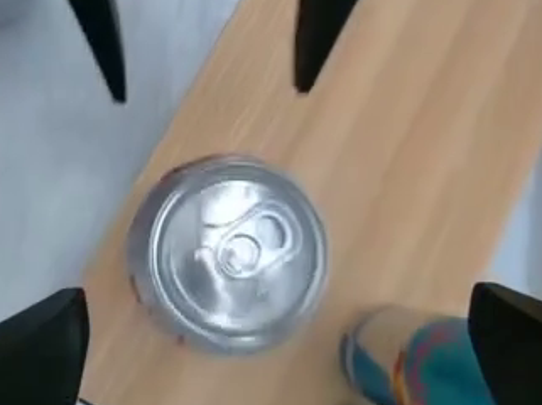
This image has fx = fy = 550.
How far does the silver can sit to either side of the jaws? From here, 1 cm to the left.
how far forward along the gripper's axis is the silver can relative to the finger tips 6 cm ahead.
